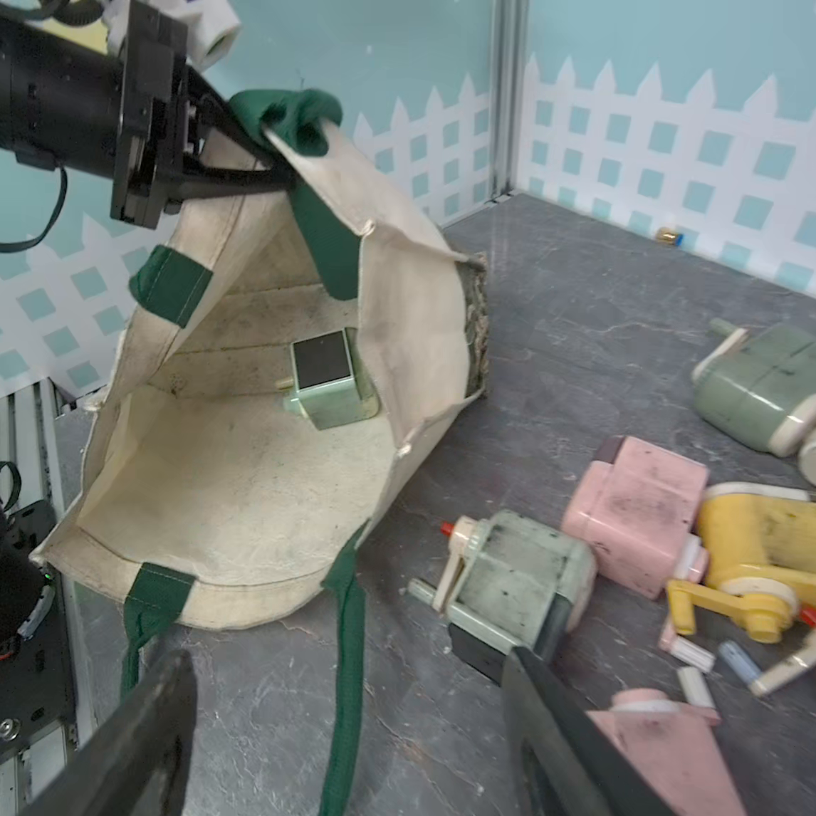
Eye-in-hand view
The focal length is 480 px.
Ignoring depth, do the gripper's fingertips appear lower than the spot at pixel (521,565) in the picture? yes
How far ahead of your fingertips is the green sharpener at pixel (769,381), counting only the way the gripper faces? 0.264 meters
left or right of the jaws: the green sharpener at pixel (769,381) right
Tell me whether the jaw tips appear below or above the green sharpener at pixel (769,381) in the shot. below
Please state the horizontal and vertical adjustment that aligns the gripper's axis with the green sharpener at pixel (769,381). right by 0.301 meters / down by 0.045 meters
